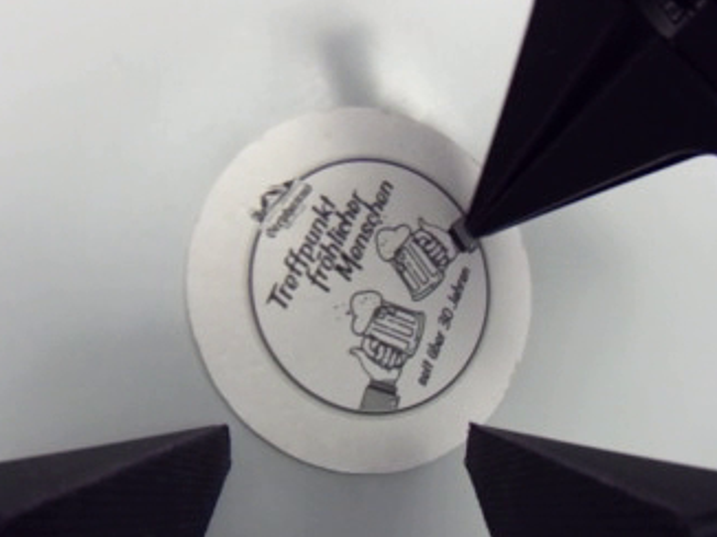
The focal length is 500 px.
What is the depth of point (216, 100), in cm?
12.6
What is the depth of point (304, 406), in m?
0.125
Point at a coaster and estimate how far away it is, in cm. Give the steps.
Pixel: (359, 322)
Endpoints: (263, 138), (450, 449)
Span in the image = sqrt((450 - 263)^2 + (449 - 138)^2) = 363 px
Physical span ≈ 10.1 cm
Depth = focal length * physical span / span in the image = 500 * 10.1 / 363 = 13.9 cm
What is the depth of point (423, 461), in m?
0.134
